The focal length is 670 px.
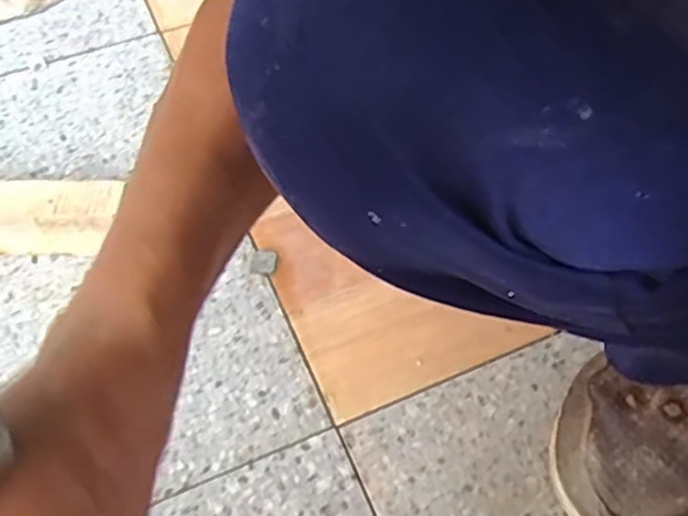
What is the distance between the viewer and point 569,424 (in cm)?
46.6

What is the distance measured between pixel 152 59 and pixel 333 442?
463mm

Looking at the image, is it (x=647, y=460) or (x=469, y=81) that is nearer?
(x=469, y=81)

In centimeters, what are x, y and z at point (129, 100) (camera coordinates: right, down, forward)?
(-22.3, -16.4, 68.7)

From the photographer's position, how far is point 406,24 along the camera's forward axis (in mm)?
169

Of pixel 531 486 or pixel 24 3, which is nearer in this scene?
pixel 531 486

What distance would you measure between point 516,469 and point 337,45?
386 mm

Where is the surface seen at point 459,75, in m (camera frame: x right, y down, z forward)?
(0.030, -0.048, 0.174)

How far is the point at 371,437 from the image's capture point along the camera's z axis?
0.494 m

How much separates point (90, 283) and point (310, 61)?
0.125 m

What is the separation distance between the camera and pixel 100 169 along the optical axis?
637 millimetres

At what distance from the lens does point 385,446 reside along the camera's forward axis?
490 millimetres

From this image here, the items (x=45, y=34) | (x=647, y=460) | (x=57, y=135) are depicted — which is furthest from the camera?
(x=45, y=34)

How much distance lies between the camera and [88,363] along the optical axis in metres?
0.208

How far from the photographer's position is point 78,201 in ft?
1.743

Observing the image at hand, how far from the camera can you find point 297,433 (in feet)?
1.621

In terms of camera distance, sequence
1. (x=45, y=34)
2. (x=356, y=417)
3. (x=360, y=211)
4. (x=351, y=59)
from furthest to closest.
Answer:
(x=45, y=34) > (x=356, y=417) > (x=360, y=211) > (x=351, y=59)

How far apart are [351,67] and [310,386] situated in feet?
1.216

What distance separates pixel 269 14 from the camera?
0.188 meters

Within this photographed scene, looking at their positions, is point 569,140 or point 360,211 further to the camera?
point 360,211

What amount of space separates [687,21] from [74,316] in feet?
0.692

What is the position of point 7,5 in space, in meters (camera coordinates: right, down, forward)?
(-0.389, -0.292, 0.756)

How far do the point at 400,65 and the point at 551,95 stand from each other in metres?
0.041
